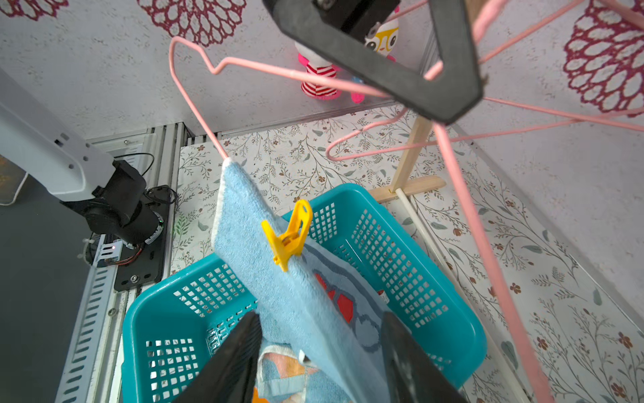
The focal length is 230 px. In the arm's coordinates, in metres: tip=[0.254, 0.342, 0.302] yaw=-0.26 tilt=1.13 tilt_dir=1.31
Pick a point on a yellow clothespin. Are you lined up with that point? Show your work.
Yellow clothespin: at (293, 235)
Spot straight below the gripper: (318, 365)
Offset right in the image ≈ -0.017 m
Offset up in the image ≈ 0.048 m
Image right, in the arm's axes = (cos(yaw), sin(yaw)) = (cos(-0.26), sin(-0.26)) = (0.966, -0.257)
Image up, in the arm's axes = (-sin(yaw), cos(yaw)) = (0.257, 0.966)
Move = offset right × image right + offset up × image up = -0.017 × (0.966, -0.257) + 0.048 × (0.257, 0.966) = (-0.004, 0.051) m
New position = tip + move = (0.254, 0.342) + (-0.004, 0.051) = (0.250, 0.393) m
Distance to move = √((-0.004)² + 0.051²) = 0.051 m
Lined up (within 0.02 m)? 0.051 ≥ 0.02, so no
